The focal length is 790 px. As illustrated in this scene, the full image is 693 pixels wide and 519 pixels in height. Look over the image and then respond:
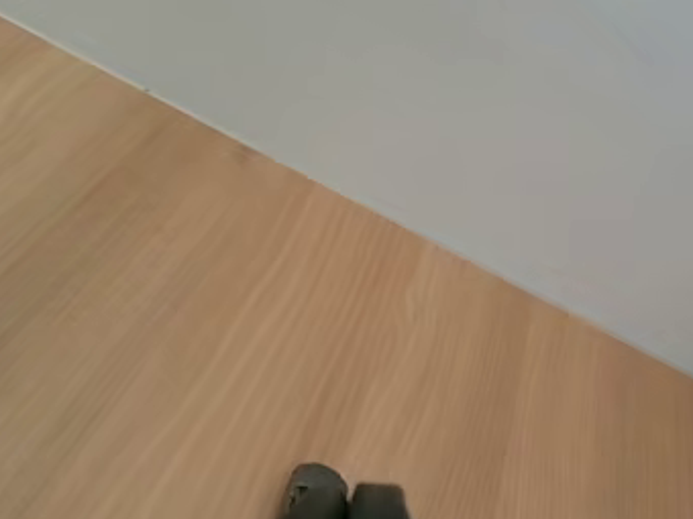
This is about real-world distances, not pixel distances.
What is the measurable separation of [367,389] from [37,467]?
16.3 cm

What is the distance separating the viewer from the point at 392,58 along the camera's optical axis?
46.0 cm

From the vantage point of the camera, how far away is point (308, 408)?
398 mm

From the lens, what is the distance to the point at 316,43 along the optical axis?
0.470m

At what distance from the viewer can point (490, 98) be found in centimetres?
45.6

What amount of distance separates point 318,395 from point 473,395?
95 mm

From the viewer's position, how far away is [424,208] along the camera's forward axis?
0.515m

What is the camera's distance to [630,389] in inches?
19.57

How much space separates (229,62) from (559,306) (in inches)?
10.44

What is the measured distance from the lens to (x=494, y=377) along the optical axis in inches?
18.09

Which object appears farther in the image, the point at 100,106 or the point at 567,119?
the point at 100,106

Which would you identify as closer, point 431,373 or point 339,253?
point 431,373

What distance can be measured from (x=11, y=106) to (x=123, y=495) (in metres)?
0.249

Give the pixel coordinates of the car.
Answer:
[310, 485]

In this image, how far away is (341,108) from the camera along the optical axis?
0.491 meters

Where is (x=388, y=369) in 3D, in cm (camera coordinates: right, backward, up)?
(2.4, -43.5, -6.1)

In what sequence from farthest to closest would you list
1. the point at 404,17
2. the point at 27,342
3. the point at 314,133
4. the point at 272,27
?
the point at 314,133, the point at 272,27, the point at 404,17, the point at 27,342

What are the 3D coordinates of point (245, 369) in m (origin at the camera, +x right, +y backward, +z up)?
(-0.049, -0.401, -0.055)
